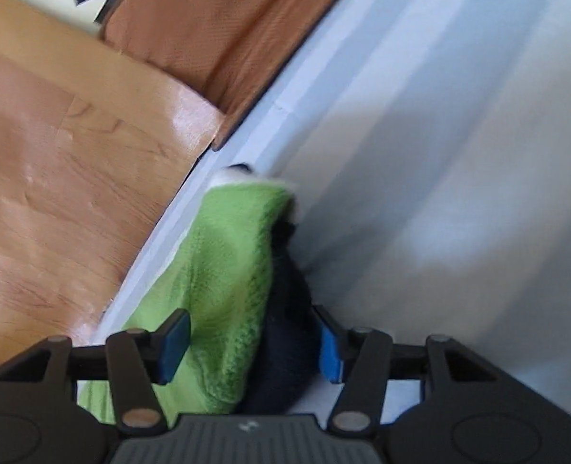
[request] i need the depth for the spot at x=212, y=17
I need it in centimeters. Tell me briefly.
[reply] The spot at x=212, y=17 has a depth from the camera of 40.3cm.
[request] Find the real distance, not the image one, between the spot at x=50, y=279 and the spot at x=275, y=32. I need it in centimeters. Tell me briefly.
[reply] The segment joining the spot at x=50, y=279 and the spot at x=275, y=32 has a length of 53.2cm.
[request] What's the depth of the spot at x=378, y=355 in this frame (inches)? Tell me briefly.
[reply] The range from the camera to the spot at x=378, y=355 is 3.2in.
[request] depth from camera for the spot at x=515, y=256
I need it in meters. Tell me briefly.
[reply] From where the picture was taken, the spot at x=515, y=256 is about 0.094m away.
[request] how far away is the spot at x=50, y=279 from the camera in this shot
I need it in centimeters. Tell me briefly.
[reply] Looking through the camera, the spot at x=50, y=279 is about 51.1cm away.
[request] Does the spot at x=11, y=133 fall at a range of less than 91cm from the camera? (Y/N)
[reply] Y
